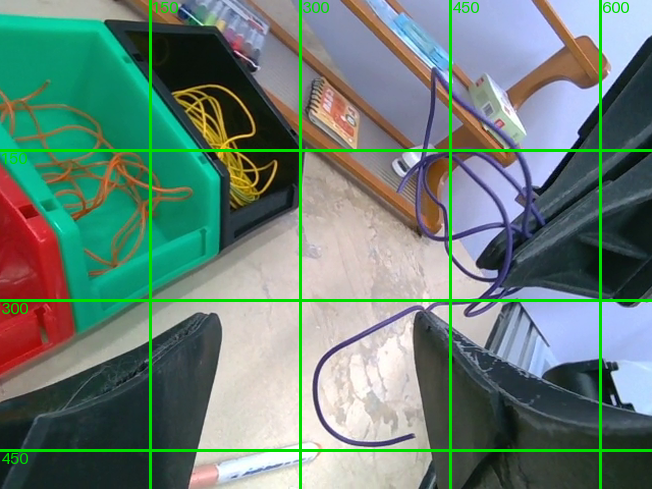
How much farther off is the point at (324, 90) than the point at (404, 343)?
113 millimeters
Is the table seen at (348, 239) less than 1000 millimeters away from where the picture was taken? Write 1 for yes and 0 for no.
1
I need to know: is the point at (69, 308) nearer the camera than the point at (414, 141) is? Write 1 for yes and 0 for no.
1
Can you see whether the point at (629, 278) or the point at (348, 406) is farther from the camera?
The point at (348, 406)
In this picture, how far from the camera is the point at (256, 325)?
375 millimeters
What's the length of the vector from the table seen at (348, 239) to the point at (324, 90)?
229 millimeters
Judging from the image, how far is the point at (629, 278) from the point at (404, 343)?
330 millimeters
